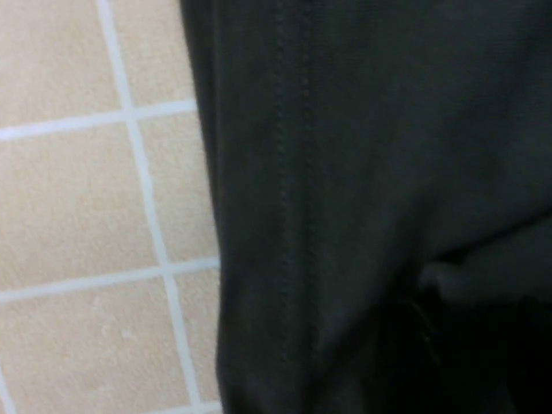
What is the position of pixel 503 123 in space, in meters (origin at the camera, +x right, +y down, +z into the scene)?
(0.048, -0.018, 0.111)

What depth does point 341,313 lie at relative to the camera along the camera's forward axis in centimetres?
11.8

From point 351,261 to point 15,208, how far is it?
0.077 metres

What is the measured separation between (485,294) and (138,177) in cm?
8.1

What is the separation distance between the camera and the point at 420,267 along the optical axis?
11.7 cm

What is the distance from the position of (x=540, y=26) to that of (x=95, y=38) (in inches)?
3.63

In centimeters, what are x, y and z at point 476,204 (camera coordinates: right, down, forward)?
(4.3, -0.1, 11.3)

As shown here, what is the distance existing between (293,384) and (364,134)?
60 mm

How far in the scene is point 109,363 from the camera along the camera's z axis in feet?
0.415

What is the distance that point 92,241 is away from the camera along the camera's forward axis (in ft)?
0.393

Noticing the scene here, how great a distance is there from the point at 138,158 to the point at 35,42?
3.2 cm

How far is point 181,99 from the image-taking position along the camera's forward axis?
0.114 meters

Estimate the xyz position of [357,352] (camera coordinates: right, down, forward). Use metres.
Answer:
(0.019, 0.034, 0.122)

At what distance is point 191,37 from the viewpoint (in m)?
0.108

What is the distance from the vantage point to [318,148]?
11.2 cm

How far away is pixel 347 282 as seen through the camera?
0.117 m

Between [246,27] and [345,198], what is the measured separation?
41mm

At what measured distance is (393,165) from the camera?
11.2cm
